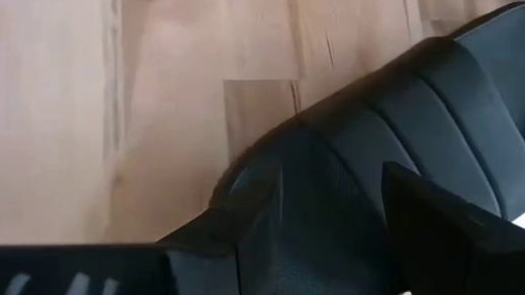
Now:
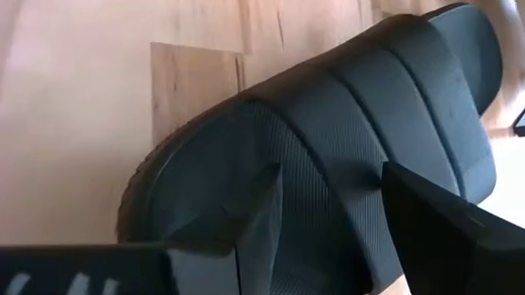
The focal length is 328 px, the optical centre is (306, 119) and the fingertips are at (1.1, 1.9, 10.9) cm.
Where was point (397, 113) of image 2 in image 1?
[427, 134]
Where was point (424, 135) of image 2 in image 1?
[456, 151]
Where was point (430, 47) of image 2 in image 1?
[459, 69]
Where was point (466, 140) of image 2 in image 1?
[502, 155]
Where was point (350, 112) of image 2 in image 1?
[381, 134]
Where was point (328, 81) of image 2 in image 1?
[359, 109]
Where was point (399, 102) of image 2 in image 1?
[429, 123]
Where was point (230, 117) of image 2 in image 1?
[284, 139]
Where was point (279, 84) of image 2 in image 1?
[320, 112]
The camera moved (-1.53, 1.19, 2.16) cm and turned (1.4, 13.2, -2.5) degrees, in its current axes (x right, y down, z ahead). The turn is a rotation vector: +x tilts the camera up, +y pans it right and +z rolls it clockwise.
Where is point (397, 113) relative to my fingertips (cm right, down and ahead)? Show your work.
Match in image 1: (427, 134)
Lens distortion: small
With the camera's turn undone = (427, 134) rotated by (-1.4, -13.2, 2.5) degrees = (346, 144)
Shift in x = 346 - 397 = -51 px
Pixels from centre = 346 - 306 = 40 px
Depth = (focal length * move right - pixels from centre * move ahead) / shift = (328 * (-1.53) - 40 * 2.16) / (-51) = (-501.84 - 86.4) / (-51) = -588.24 / (-51) = 11.5 cm
Right of the camera = (x - centre x) * depth / focal length = (397 - 306) * 11.5 / 328 = 3.2 cm
Down from the camera = (y - centre y) * depth / focal length = (113 - 119) * 11.5 / 328 = -0.2 cm
From the fingertips = (right, down, depth) - fingertips = (3.2, -0.2, 11.5) - (1.1, 1.9, 10.9) = (2.1, -2.1, 0.6) cm
Between the fingers? maybe
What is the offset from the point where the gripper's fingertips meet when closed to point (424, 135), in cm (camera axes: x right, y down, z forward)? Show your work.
Match in image 1: (456, 151)
Lens distortion: small
With the camera's turn undone = (456, 151) rotated by (-1.4, -13.2, 2.5) degrees = (371, 161)
Shift in x = 371 - 424 = -53 px
Pixels from centre = 371 - 306 = 65 px
Depth = (focal length * move right - pixels from centre * move ahead) / shift = (328 * (-1.53) - 65 * 2.16) / (-53) = (-501.84 - 140.4) / (-53) = -642.24 / (-53) = 12.1 cm
Right of the camera = (x - centre x) * depth / focal length = (424 - 306) * 12.1 / 328 = 4.4 cm
Down from the camera = (y - centre y) * depth / focal length = (135 - 119) * 12.1 / 328 = 0.6 cm
From the fingertips = (right, down, depth) - fingertips = (4.4, 0.6, 12.1) - (1.1, 1.9, 10.9) = (3.3, -1.3, 1.2) cm
Between the fingers? no
